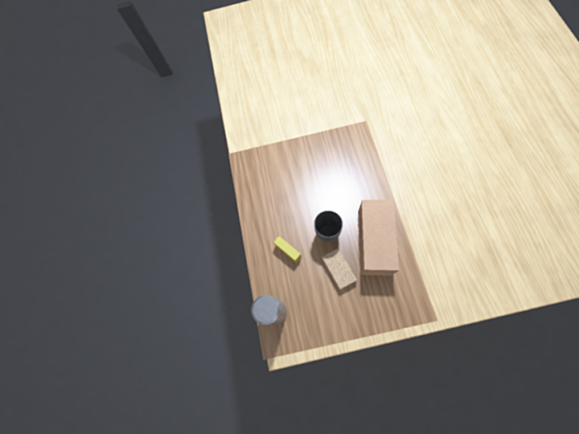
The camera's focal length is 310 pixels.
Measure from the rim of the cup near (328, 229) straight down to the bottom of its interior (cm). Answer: Approx. 8 cm
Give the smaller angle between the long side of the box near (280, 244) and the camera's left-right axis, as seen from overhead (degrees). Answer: Approx. 41°
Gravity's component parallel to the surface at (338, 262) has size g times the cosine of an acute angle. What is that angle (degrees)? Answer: Approx. 90°
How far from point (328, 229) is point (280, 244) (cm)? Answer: Approx. 12 cm
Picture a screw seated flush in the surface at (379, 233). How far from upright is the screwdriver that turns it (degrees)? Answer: Approx. 0°
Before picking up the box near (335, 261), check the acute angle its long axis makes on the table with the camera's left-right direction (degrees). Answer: Approx. 63°
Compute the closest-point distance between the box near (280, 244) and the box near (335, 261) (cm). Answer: Approx. 5 cm
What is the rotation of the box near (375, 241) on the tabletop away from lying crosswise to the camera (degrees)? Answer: Approx. 88°
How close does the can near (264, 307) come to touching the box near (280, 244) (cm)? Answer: Approx. 9 cm
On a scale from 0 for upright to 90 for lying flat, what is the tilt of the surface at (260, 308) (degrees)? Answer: Approx. 90°
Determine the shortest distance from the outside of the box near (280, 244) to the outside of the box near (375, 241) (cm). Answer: Approx. 13 cm
